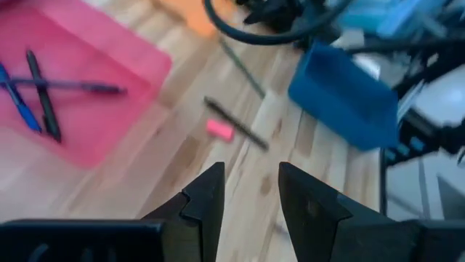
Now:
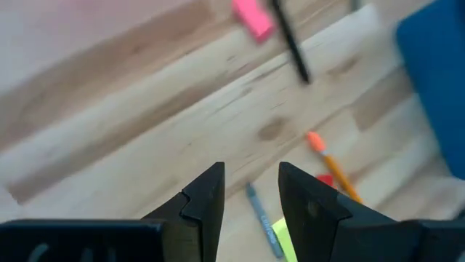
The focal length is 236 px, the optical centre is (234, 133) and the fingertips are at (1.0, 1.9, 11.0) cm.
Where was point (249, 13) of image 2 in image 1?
[217, 129]
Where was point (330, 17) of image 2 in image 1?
[255, 106]
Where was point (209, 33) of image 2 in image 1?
[204, 152]
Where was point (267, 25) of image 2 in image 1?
[229, 130]
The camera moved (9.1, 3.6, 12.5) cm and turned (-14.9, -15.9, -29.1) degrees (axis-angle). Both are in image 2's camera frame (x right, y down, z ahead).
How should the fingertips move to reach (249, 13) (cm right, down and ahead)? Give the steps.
Same point in image 1: (217, 129)
Lens distortion: small
Without the rotation = (217, 129) rotated by (14.9, 15.9, 29.1) degrees = (302, 76)
Shift in y = 76 - 13 = 63 px
Pixels from centre = 76 - 133 = -57 px
Depth = (focal length · move down - pixels from centre · move ahead) / shift = (236 · 3.6 - (-57) · 12.5) / 63 = (849.6 - (-712.5)) / 63 = 1562.1 / 63 = 24.8 cm
Right of the camera = (x - centre x) · depth / focal length = (249 - 234) · 24.8 / 236 = 1.6 cm
Down from the camera = (y - centre y) · depth / focal length = (13 - 133) · 24.8 / 236 = -12.6 cm
Offset = (right, down, depth) - fingertips = (1.6, -12.6, 24.8) - (1.0, 1.9, 11.0) = (0.6, -14.5, 13.8) cm
Between the fingers? no
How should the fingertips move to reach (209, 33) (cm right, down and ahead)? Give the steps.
Same point in image 1: (204, 152)
Lens distortion: small
Without the rotation = (204, 152) rotated by (14.9, 15.9, 29.1) degrees = (278, 92)
Shift in x = 278 - 209 = 69 px
Pixels from centre = 278 - 234 = 44 px
Depth = (focal length · move right - pixels from centre · move ahead) / shift = (236 · 9.1 - 44 · 12.5) / 69 = (2147.6 - 550) / 69 = 1597.6 / 69 = 23.2 cm
Right of the camera = (x - centre x) · depth / focal length = (209 - 234) · 23.2 / 236 = -2.5 cm
Down from the camera = (y - centre y) · depth / focal length = (33 - 133) · 23.2 / 236 = -9.8 cm
Offset = (right, down, depth) - fingertips = (-2.5, -9.8, 23.2) - (1.0, 1.9, 11.0) = (-3.5, -11.7, 12.2) cm
Between the fingers? no
